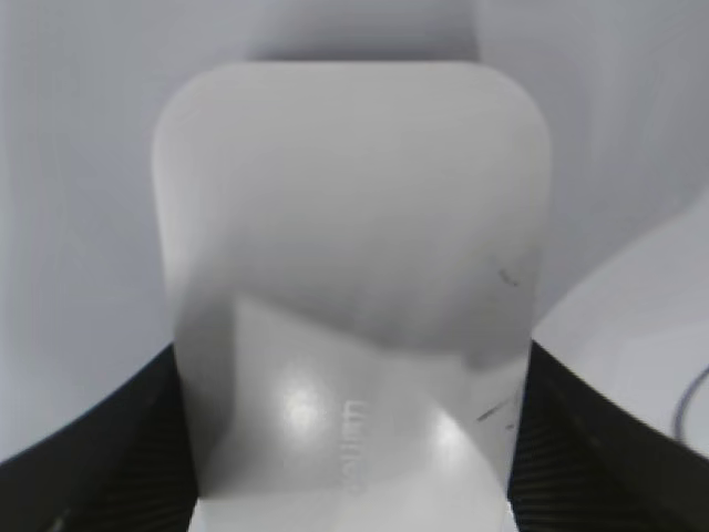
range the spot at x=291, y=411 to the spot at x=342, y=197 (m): 0.04
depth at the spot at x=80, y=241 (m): 0.12
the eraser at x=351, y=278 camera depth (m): 0.09
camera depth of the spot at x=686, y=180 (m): 0.12
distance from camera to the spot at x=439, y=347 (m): 0.09
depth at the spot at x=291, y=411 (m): 0.10
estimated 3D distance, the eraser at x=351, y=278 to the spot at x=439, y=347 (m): 0.02
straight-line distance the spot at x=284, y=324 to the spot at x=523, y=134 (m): 0.05
